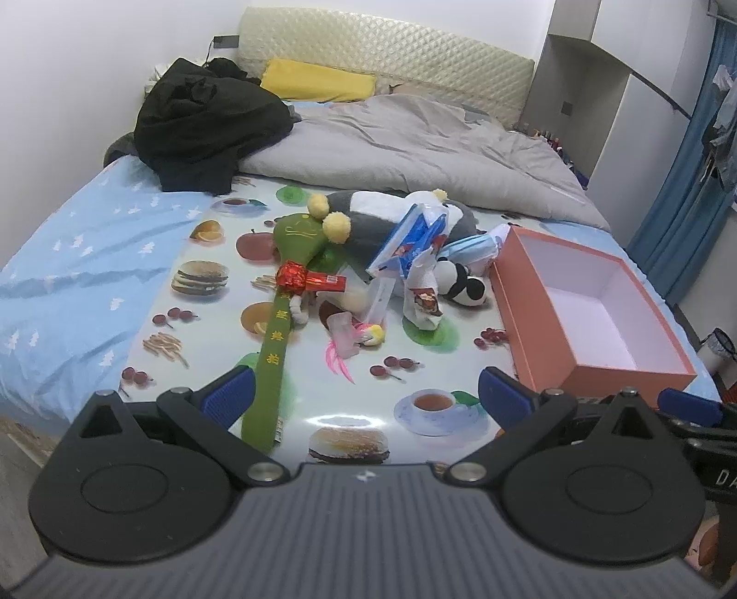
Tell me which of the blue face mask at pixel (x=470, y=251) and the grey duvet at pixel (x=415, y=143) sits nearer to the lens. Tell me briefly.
That would be the blue face mask.
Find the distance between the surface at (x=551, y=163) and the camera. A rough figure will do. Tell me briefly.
The surface at (x=551, y=163) sits about 1.30 m away.
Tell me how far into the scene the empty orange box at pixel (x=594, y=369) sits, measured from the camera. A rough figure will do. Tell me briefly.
Around 0.34 m.
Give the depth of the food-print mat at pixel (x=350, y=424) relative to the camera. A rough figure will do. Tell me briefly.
Depth: 0.38 m.
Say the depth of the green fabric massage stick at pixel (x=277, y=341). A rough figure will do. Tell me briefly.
Roughly 0.42 m.
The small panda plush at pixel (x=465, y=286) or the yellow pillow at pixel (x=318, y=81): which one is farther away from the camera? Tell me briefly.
The yellow pillow is further.
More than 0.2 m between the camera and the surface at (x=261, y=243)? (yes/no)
Yes.
